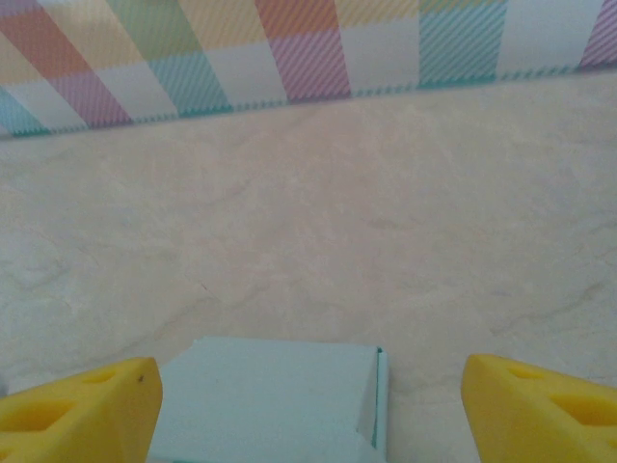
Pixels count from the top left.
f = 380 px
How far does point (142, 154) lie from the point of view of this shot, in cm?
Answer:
about 53.1cm
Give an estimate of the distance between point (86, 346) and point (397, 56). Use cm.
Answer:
about 47.6cm
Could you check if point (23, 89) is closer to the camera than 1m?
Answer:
yes
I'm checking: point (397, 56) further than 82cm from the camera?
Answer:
no
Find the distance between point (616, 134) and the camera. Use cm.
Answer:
about 36.4cm
